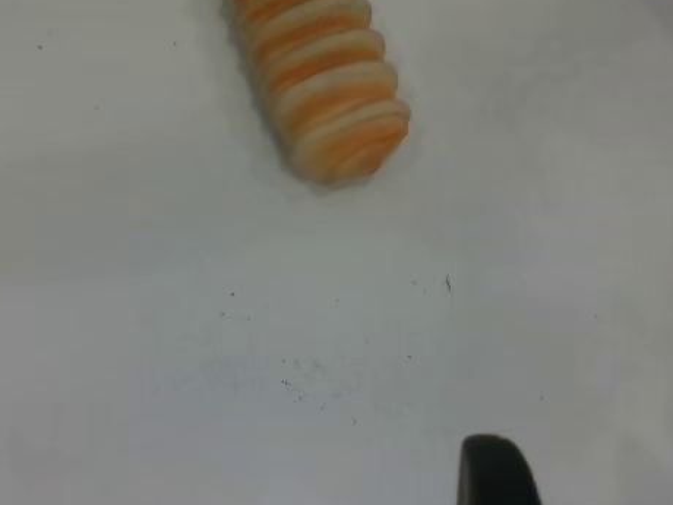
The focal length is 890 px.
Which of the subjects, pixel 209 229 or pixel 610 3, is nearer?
pixel 209 229

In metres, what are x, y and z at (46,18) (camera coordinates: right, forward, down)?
(-0.139, 0.438, -0.112)

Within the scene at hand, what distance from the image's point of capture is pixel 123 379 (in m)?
0.387

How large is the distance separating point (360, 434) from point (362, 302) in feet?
0.201

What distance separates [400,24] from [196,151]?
0.420 ft

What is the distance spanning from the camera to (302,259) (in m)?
0.419

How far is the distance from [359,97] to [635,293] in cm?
16.6

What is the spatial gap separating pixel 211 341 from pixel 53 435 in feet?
0.253

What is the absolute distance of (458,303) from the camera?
0.424 m

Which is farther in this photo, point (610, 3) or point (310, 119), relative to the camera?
point (610, 3)

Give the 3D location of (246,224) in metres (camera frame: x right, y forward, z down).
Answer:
(-0.042, 0.420, -0.013)

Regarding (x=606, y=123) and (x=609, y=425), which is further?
(x=606, y=123)

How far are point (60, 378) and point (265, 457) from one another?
9.4 cm

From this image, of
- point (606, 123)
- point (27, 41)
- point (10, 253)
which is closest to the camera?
point (10, 253)

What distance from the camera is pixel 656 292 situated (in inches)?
17.42

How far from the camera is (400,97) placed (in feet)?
1.495

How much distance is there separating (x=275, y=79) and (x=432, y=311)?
129 millimetres

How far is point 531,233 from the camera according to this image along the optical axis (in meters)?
0.442

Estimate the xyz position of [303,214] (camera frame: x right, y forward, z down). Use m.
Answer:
(-0.016, 0.426, -0.018)

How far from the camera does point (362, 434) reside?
0.396 metres

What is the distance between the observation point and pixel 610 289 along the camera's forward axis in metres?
0.439

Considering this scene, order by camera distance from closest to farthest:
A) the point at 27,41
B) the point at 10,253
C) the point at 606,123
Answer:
1. the point at 10,253
2. the point at 27,41
3. the point at 606,123

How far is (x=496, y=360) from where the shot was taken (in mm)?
418
